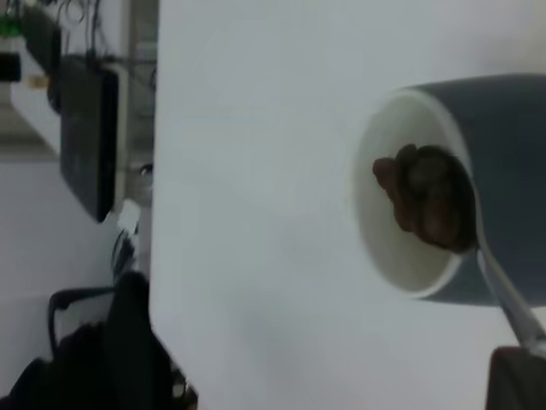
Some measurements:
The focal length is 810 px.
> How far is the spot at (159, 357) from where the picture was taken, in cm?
203.9
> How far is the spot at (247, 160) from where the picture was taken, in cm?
64.4
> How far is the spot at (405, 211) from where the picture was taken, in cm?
28.4
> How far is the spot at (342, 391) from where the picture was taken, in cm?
52.5
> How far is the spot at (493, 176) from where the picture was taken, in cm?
26.0
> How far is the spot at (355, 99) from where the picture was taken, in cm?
48.9
